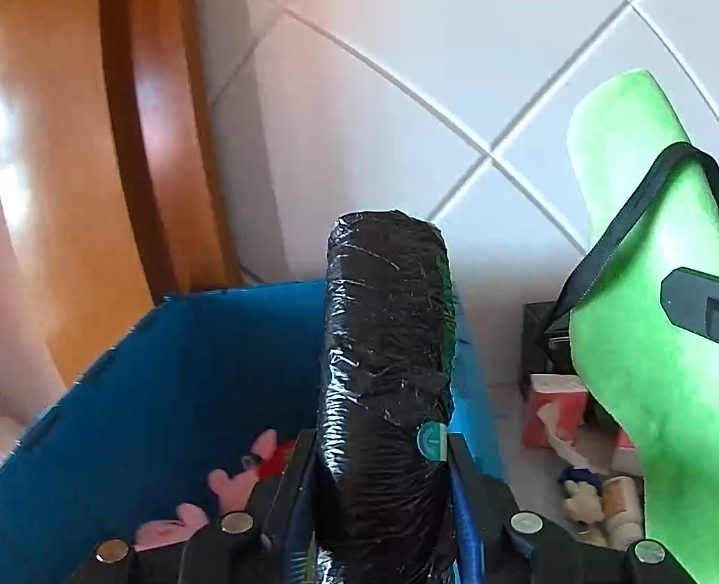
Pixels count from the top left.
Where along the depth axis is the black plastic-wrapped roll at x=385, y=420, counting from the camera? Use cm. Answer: 10.1 cm
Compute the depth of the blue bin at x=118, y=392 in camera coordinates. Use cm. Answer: 42.0 cm
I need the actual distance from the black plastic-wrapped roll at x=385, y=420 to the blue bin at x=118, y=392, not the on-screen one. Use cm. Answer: 43.5 cm
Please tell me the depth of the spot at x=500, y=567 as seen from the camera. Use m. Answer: 0.062 m
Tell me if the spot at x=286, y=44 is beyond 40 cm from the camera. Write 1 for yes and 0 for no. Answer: 1
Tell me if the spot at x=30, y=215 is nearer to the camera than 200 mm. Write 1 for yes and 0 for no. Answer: 0
